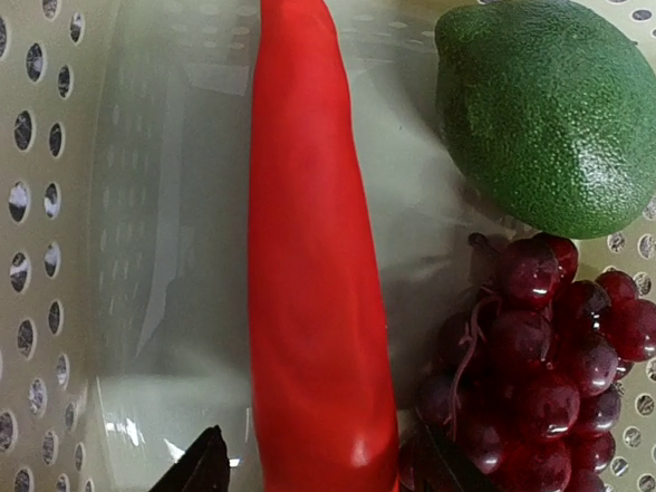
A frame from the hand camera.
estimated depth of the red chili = 6.9 cm
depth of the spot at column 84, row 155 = 8.9 cm
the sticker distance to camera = No sticker visible
